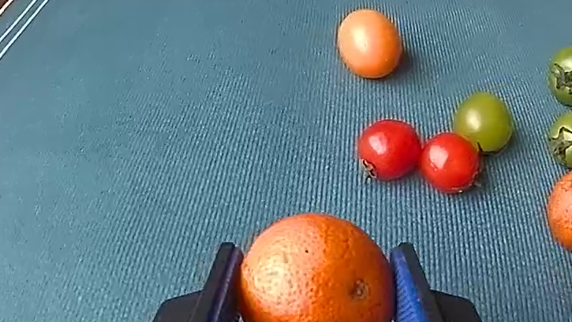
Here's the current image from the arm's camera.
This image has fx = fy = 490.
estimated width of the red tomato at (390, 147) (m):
0.028
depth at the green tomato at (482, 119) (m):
0.222
